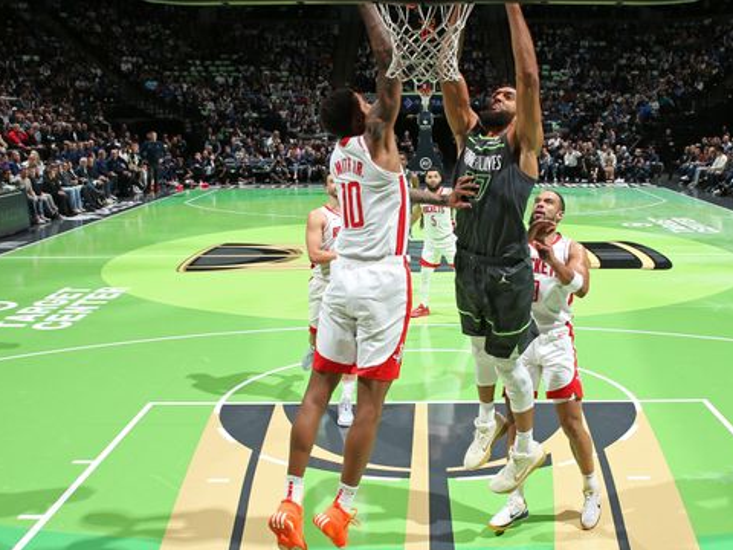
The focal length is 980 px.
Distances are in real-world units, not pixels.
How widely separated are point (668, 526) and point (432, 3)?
3.26m

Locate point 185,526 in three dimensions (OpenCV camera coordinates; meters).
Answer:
(-1.07, 1.49, 5.83)

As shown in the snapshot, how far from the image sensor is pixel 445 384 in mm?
8725

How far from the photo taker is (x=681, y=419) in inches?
296

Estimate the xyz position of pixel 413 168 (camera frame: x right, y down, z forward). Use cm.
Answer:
(144, -324, 3003)

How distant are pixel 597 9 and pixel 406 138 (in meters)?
13.4

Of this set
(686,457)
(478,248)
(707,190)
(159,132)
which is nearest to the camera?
(478,248)

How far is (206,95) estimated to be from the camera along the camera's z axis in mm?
37355

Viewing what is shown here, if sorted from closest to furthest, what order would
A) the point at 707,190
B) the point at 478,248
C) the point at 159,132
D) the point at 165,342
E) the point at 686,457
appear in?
the point at 478,248 → the point at 686,457 → the point at 165,342 → the point at 707,190 → the point at 159,132

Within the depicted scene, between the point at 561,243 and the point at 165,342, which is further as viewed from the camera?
the point at 165,342

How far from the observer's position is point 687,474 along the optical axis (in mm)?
6373

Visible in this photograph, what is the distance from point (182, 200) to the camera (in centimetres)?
2678

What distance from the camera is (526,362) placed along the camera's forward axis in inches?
225

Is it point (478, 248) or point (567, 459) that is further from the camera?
point (567, 459)

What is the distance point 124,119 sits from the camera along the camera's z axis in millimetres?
35157

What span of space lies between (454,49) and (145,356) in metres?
4.39

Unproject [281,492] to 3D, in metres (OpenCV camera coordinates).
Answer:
(-0.54, 1.40, 6.30)

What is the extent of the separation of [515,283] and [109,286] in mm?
9753

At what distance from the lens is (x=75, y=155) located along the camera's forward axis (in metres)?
25.8

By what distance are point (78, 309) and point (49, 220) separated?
10.2m

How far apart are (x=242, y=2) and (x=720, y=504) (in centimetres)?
404

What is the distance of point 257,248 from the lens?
17.4 meters

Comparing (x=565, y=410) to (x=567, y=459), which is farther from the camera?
(x=567, y=459)
